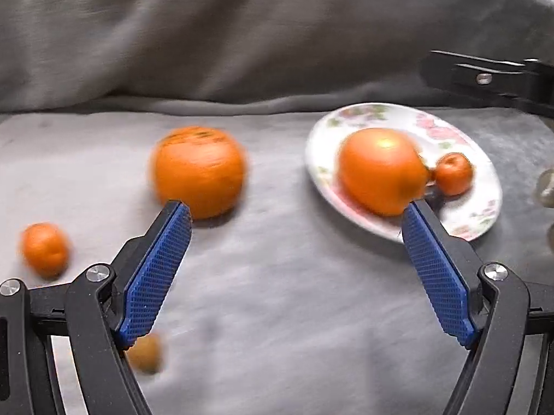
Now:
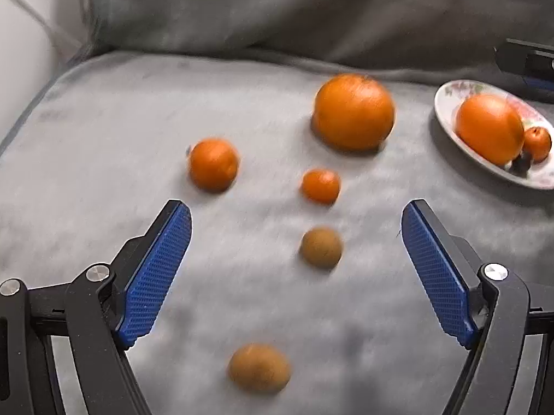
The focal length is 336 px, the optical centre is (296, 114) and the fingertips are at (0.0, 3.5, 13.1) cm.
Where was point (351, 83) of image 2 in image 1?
[187, 139]
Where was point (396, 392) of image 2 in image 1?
out of view
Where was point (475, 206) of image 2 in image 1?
[357, 277]
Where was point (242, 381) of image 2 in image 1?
out of view
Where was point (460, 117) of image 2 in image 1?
[342, 159]
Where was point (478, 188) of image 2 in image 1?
[363, 250]
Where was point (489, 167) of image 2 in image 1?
[371, 228]
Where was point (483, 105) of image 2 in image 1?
[369, 144]
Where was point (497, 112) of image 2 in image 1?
[387, 152]
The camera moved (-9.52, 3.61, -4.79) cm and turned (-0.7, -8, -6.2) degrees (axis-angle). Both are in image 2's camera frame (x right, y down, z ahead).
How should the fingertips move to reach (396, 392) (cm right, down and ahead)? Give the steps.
In image 1: out of view, so can't triangulate
Depth ≈ 12.8 cm
Right of the camera ≈ 5.4 cm
Down from the camera ≈ 14.9 cm
Offset = (right, down, depth) - fingertips = (5.4, 14.9, 12.8) - (0.0, 3.5, 13.1) = (5.4, 11.4, -0.3) cm
Between the fingers? no
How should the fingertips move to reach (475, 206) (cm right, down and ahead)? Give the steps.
In image 1: (357, 277)
Lens distortion: too large to triangulate
Depth ≈ 25.4 cm
Right of the camera ≈ 15.5 cm
Down from the camera ≈ 8.0 cm
Offset = (right, down, depth) - fingertips = (15.5, 8.0, 25.4) - (0.0, 3.5, 13.1) = (15.5, 4.5, 12.3) cm
Between the fingers? no
